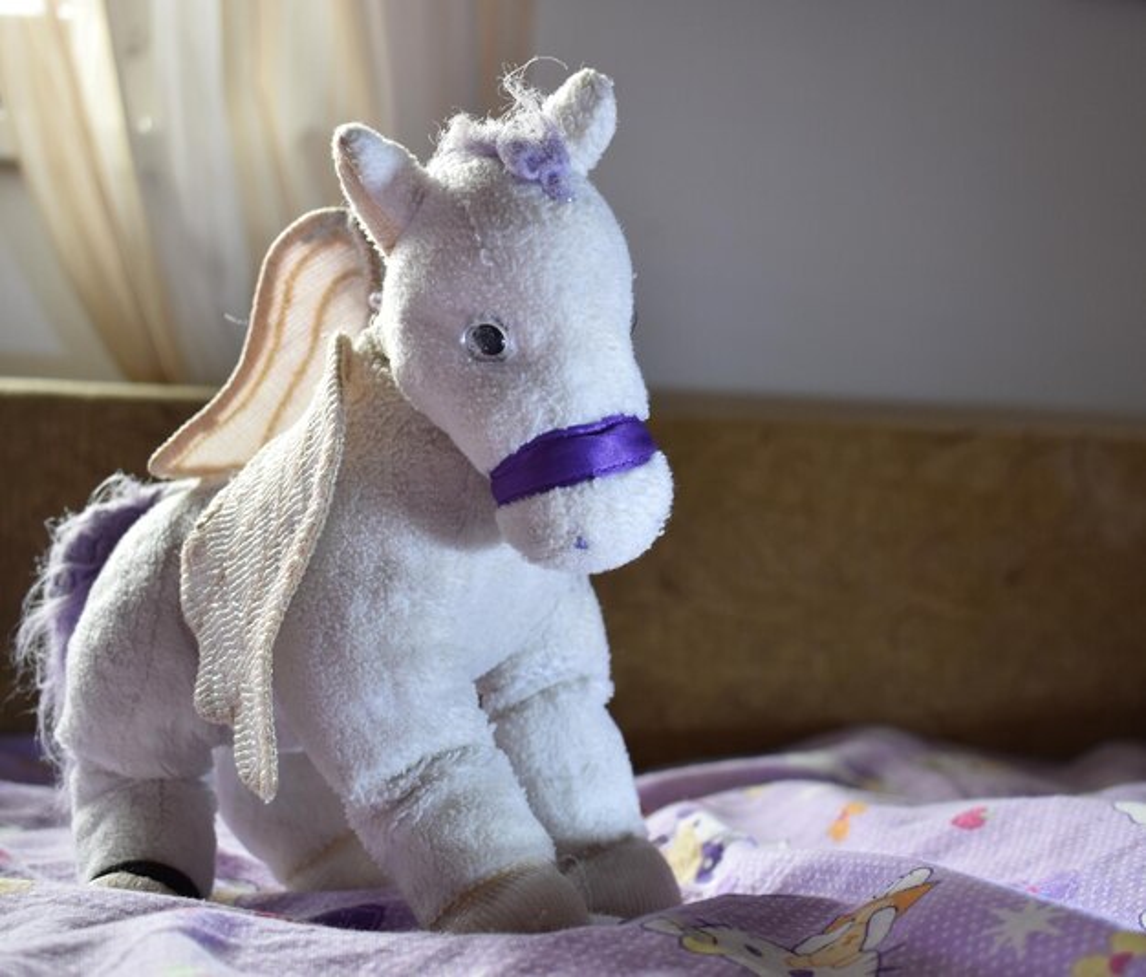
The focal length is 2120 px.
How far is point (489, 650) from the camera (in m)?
0.720
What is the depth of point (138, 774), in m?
0.759
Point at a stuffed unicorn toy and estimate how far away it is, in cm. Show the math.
Location: (385, 560)
Endpoints: (282, 882), (575, 77)
Apparent size = sqrt((575 - 282)^2 + (882 - 77)^2) = 857 px
Real size ≈ 28.0 cm
Distance from the camera = focal length * real size / apparent size = 2120 * 28.0 / 857 = 69.3 cm
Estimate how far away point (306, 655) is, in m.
0.688
